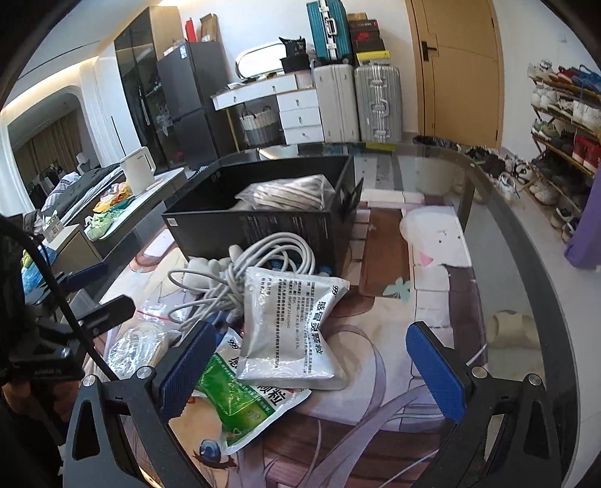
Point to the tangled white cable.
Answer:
[236,279]

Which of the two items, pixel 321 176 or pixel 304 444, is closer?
pixel 304 444

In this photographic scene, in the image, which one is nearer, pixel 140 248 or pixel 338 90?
pixel 140 248

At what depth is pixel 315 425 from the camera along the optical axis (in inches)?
4.57

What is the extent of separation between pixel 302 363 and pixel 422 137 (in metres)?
1.31

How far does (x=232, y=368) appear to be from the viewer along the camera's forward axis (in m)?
0.14

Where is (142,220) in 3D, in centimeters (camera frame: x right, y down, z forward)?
(-37.0, -8.7, 40.1)

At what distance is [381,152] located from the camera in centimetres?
46.8

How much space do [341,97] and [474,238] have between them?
5.668 feet

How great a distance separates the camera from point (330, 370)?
0.13 m

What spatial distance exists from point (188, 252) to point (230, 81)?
2.59 meters

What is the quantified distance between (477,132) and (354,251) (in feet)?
8.02

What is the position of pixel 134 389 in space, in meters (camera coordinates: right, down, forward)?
(-0.057, 0.041, 0.049)

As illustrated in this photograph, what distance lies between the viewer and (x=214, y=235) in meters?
0.19

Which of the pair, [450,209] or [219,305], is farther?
[450,209]

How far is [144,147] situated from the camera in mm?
875

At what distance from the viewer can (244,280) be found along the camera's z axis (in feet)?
0.51

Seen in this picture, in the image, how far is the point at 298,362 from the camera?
13.6 centimetres
